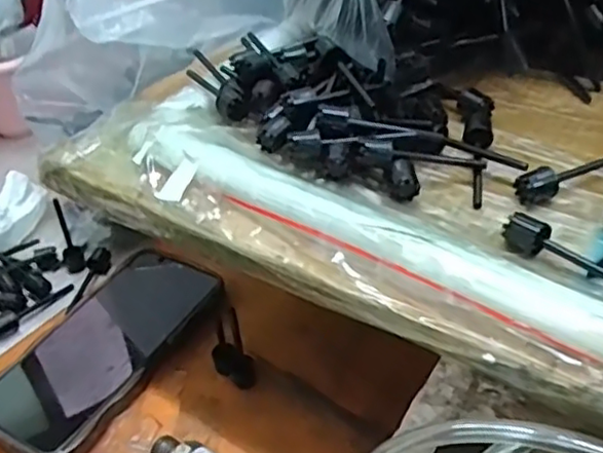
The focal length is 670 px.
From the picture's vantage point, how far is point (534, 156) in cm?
35.0

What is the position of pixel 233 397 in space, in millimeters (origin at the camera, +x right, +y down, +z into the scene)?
(-41, 103, 408)

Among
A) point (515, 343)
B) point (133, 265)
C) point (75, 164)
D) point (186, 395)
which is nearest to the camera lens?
point (515, 343)

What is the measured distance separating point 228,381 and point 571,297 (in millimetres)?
230

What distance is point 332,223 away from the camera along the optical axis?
29.7cm

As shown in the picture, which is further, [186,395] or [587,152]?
[186,395]

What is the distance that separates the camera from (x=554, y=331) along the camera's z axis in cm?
24.4

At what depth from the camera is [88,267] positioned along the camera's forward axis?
499 millimetres

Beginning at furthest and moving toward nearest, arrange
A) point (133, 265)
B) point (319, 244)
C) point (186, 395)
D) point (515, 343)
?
point (133, 265)
point (186, 395)
point (319, 244)
point (515, 343)

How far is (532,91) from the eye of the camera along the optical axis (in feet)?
1.31

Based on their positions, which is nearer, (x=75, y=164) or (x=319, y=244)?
(x=319, y=244)

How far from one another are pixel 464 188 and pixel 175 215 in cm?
14.3

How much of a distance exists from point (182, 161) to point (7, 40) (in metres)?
0.36

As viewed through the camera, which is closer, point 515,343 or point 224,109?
point 515,343

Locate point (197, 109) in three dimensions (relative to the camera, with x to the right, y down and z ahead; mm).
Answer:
(-58, -65, 374)

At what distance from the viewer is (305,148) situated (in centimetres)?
32.6

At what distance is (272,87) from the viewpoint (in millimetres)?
368

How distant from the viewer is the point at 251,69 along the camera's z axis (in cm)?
38.0

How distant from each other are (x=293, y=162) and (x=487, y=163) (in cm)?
9.7

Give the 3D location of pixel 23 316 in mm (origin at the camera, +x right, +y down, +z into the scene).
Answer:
(-191, 62, 459)

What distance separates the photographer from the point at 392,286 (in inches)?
10.86

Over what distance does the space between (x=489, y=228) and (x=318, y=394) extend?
0.16m

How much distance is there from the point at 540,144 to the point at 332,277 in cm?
14.8
